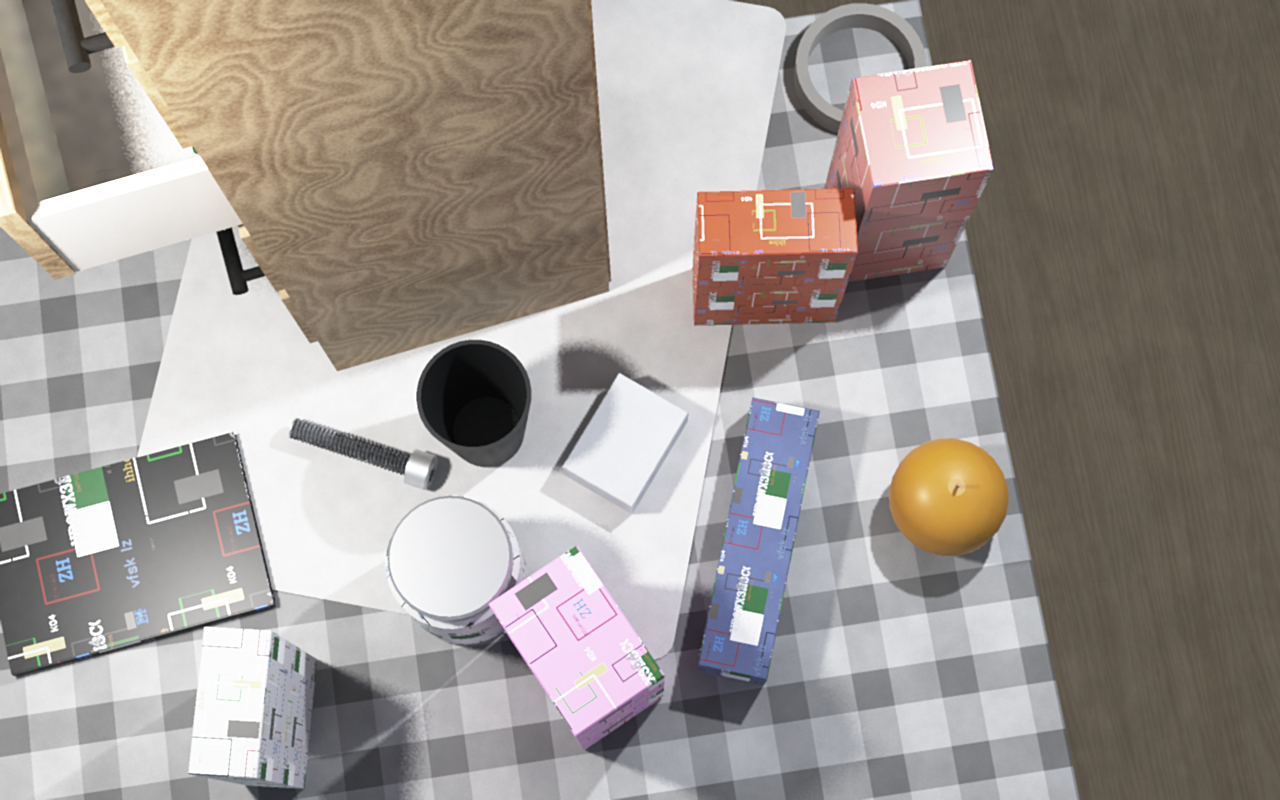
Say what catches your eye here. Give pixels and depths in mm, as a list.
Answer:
- box (252, 709): 1174 mm

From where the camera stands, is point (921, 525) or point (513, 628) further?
point (921, 525)

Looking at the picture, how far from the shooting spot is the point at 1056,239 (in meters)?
2.30

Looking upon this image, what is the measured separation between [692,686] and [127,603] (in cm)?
38.4

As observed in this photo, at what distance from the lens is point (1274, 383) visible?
2261 mm

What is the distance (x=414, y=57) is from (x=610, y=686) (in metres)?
0.43

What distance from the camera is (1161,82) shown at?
2345 mm

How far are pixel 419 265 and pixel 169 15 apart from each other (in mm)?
412

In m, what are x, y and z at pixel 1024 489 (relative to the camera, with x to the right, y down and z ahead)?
(0.431, 0.100, 2.235)

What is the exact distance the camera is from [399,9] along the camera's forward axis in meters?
0.88

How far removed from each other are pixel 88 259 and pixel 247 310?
0.29 meters

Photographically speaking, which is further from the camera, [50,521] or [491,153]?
[50,521]

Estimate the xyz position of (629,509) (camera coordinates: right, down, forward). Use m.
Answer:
(-0.007, 0.074, 1.351)

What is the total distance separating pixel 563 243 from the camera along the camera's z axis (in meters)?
1.27

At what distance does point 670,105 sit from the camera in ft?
4.70

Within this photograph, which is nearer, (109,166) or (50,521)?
(109,166)

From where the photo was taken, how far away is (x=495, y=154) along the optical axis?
108.3cm

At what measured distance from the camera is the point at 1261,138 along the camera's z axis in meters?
2.33
